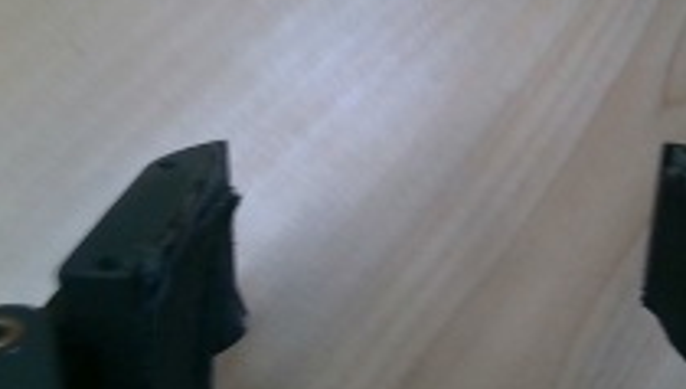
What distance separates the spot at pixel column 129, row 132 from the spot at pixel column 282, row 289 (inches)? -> 1.7 inches.
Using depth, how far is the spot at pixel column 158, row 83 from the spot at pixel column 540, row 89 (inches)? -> 3.2 inches.
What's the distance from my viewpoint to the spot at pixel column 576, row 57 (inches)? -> 6.2 inches.
